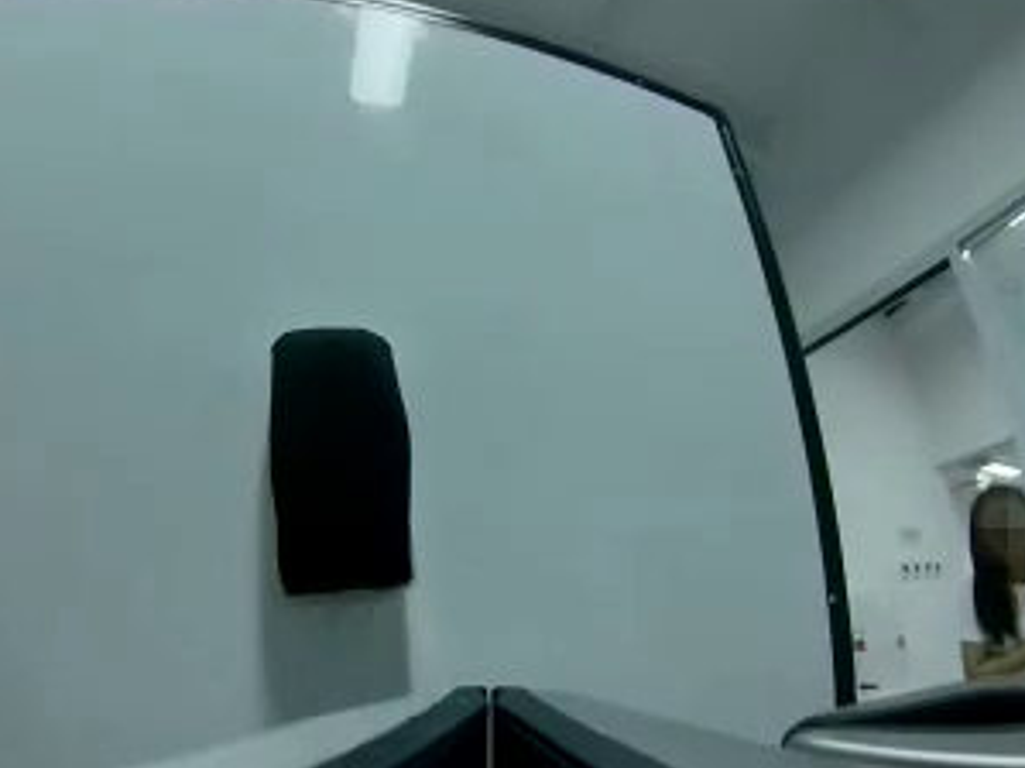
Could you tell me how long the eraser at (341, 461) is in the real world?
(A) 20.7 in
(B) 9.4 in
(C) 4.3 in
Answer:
C
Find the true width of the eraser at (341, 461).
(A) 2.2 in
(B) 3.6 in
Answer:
A
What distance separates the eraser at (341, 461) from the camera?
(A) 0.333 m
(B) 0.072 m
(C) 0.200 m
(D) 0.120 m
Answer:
C
